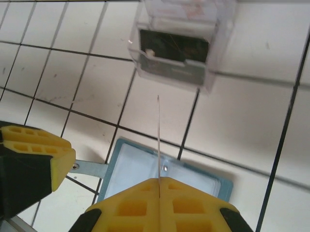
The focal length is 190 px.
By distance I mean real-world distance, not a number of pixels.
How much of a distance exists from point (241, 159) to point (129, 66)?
197mm

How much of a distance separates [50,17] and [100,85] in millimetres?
210

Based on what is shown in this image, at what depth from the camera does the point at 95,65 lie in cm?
31.3

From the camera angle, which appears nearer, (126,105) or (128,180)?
(128,180)

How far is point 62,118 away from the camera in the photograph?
0.321m

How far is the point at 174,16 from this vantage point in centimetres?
23.1

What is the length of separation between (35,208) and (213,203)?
0.349 m

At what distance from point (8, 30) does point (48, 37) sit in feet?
0.477

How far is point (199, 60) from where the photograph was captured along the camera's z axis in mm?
211

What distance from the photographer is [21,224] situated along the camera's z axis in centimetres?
31.5

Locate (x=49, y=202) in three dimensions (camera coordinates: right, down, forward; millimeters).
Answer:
(-168, 135, 302)

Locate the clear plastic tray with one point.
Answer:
[220,39]

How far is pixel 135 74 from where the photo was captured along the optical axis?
0.919 ft

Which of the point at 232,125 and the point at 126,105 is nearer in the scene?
the point at 232,125

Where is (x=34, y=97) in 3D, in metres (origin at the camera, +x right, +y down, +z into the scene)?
(-0.230, -0.038, 0.361)

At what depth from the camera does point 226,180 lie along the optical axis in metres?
0.208

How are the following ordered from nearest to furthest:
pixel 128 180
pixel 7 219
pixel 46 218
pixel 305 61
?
pixel 7 219
pixel 305 61
pixel 128 180
pixel 46 218

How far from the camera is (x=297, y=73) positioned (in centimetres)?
20.2

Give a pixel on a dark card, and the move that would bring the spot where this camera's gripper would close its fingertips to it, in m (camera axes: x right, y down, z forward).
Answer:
(169,48), offset (0.015, -0.116, 0.131)
